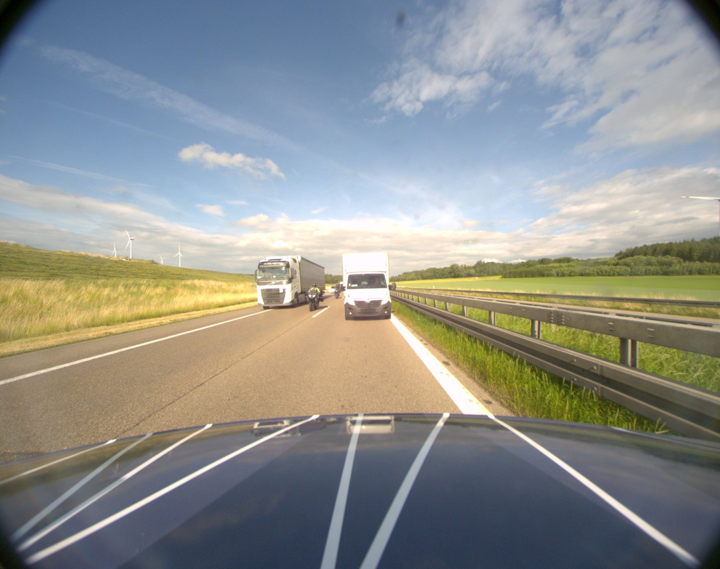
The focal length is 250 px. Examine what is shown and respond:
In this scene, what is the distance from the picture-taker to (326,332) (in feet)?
29.2

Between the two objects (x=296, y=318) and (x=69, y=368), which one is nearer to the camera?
(x=69, y=368)

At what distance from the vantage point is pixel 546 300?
72.2ft

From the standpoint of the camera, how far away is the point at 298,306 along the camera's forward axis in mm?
20642

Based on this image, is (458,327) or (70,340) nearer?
(458,327)

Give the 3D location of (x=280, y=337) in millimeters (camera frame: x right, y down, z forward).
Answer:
(-2651, 1647, 8288)

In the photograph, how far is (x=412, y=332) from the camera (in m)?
8.49

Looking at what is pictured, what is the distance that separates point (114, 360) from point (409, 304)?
1006 cm

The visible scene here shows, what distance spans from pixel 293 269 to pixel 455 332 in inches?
560

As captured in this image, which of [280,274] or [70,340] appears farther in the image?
[280,274]

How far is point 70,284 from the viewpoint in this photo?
24020mm

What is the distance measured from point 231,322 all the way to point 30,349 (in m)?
6.07

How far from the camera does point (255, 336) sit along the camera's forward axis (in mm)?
8563

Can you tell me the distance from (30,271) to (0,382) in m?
40.0

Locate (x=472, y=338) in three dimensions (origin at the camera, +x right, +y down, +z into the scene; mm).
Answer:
(2198, 1011, 4989)

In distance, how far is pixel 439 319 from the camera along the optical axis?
23.2 ft

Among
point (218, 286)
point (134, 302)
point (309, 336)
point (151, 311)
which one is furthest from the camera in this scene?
point (218, 286)

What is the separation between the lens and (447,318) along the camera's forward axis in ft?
23.4

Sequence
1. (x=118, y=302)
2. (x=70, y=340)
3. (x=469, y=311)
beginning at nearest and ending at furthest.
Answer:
(x=469, y=311) < (x=70, y=340) < (x=118, y=302)

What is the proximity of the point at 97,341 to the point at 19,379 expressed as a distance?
4.34 m

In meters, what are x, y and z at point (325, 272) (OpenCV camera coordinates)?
(-4.79, -1.93, 33.79)

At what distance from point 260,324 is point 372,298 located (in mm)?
5121

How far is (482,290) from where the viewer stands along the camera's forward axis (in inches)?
1419
